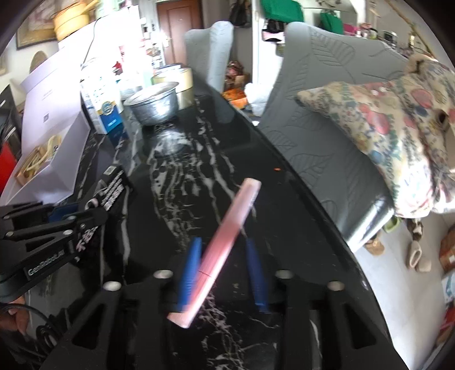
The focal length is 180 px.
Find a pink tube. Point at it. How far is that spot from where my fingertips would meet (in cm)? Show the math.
Where the fingertips would meet: at (225, 242), depth ≈ 12.9 cm
Pink tube: at (218, 249), depth ≈ 12.1 cm
Ahead = object depth − fingertip depth = 12.1 − 12.9 = -0.8 cm
Right of the fingertips ≈ -0.5 cm
Down from the fingertips ≈ 0.3 cm
Total distance = √(ahead² + right² + down²) = √((-0.8)² + (-0.5)² + 0.3²) = 1.0 cm
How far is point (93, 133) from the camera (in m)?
0.285
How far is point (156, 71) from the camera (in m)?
0.551
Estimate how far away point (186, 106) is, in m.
0.301
